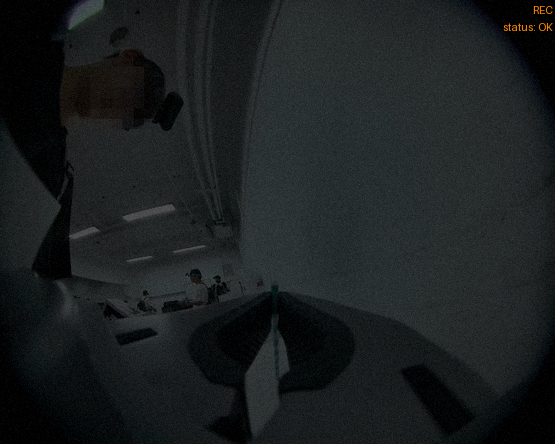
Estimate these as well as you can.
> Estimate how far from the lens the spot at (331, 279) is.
about 15 in
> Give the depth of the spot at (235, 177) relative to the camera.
about 82 in
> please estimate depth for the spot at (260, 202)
about 41 in
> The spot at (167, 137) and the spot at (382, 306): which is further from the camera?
the spot at (167, 137)
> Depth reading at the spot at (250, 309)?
about 3 in
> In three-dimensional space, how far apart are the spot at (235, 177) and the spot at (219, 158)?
about 28 in
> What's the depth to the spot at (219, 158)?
about 91 in
